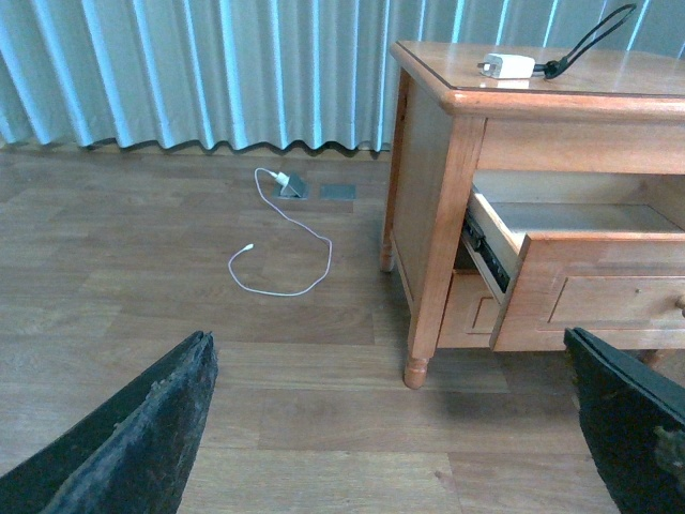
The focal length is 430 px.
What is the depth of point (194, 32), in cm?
148.2
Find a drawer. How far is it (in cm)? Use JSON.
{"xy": [569, 248], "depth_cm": 38.8}
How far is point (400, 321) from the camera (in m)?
0.91
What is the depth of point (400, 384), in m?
0.77
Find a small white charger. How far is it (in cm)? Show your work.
Location: (498, 66)
Edge pixels: (478, 64), (533, 68)
Size in pixels = √((533 - 478)² + (68 - 64)²) = 55 px
Real size ≈ 6.3 cm
Depth = focal length × real size / size in pixels = 430 × 6.3 / 55 = 49.3 cm
